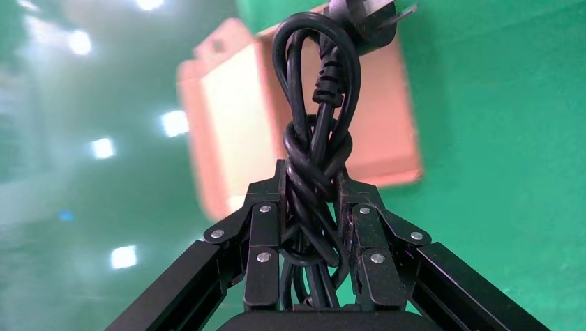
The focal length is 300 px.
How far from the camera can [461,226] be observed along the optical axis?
1.308ft

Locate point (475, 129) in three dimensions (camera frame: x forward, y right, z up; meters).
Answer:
(0.386, 0.233, 0.045)

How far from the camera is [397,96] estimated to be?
0.43 meters

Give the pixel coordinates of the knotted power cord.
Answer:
[314, 148]

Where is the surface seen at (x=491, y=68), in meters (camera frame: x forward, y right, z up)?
(0.374, 0.246, 0.120)

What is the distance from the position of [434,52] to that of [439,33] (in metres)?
0.03

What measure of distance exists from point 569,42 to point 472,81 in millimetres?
98

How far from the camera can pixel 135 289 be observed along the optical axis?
2.468 ft

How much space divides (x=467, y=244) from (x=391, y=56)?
27.7 cm

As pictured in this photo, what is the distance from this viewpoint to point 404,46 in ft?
1.37

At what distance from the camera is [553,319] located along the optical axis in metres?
0.36

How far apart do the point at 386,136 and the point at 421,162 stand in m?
0.06

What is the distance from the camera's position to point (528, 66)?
0.36 meters

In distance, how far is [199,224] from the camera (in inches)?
24.86

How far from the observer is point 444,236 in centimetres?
40.9
